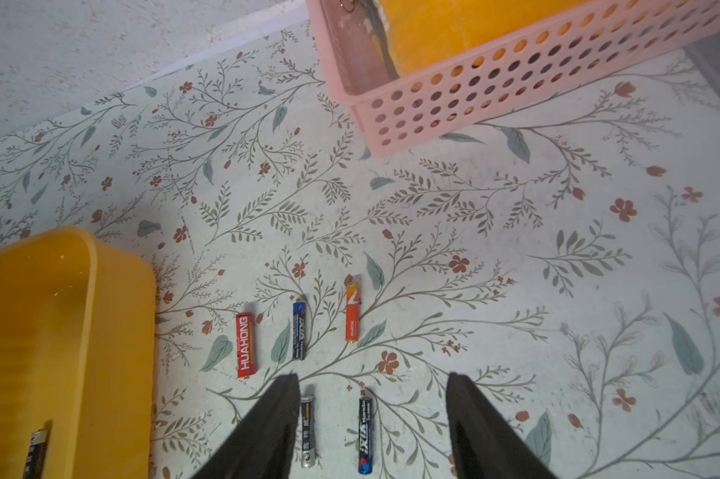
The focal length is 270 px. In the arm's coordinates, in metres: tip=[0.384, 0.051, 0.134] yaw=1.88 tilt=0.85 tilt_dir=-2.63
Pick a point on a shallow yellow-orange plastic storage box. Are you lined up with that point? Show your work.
Shallow yellow-orange plastic storage box: at (68, 291)
Spot straight below the gripper: (408, 368)
Error right in the picture ≈ -0.352 m
Error up in the picture ≈ 0.062 m
Picture right, in the arm's axes = (cos(yaw), sin(yaw)) = (cos(1.88), sin(1.88)) = (-0.304, 0.953)
Picture up, in the arm's axes = (-sin(yaw), cos(yaw)) = (-0.953, -0.304)
Move = error right × picture right + error up × picture up = -0.352 × (-0.304, 0.953) + 0.062 × (-0.953, -0.304) = (0.048, -0.354) m
New position = tip + move = (0.384, 0.051) + (0.048, -0.354) = (0.432, -0.303) m
Distance to move = √(0.048² + (-0.354)²) = 0.357 m
Lined up (within 0.02 m)? 0.357 ≥ 0.02, so no
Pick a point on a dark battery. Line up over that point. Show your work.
Dark battery: at (365, 401)
Spot straight below the gripper: (408, 368)
Error right in the picture ≈ -0.030 m
Error up in the picture ≈ -0.020 m
Picture right, in the arm's axes = (cos(yaw), sin(yaw)) = (cos(1.88), sin(1.88)) = (-0.304, 0.953)
Picture up, in the arm's axes = (-sin(yaw), cos(yaw)) = (-0.953, -0.304)
Move = error right × picture right + error up × picture up = -0.030 × (-0.304, 0.953) + (-0.020) × (-0.953, -0.304) = (0.028, -0.023) m
New position = tip + move = (0.384, 0.051) + (0.028, -0.023) = (0.412, 0.028) m
Distance to move = √(0.028² + (-0.023)²) = 0.036 m
Already lined up (within 0.02 m)? 0.036 ≥ 0.02, so no
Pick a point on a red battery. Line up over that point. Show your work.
Red battery: at (245, 342)
Spot straight below the gripper: (408, 368)
Error right in the picture ≈ -0.132 m
Error up in the picture ≈ 0.017 m
Picture right, in the arm's axes = (cos(yaw), sin(yaw)) = (cos(1.88), sin(1.88)) = (-0.304, 0.953)
Picture up, in the arm's axes = (-sin(yaw), cos(yaw)) = (-0.953, -0.304)
Move = error right × picture right + error up × picture up = -0.132 × (-0.304, 0.953) + 0.017 × (-0.953, -0.304) = (0.024, -0.131) m
New position = tip + move = (0.384, 0.051) + (0.024, -0.131) = (0.408, -0.080) m
Distance to move = √(0.024² + (-0.131)²) = 0.133 m
Already lined up (within 0.02 m)? 0.133 ≥ 0.02, so no
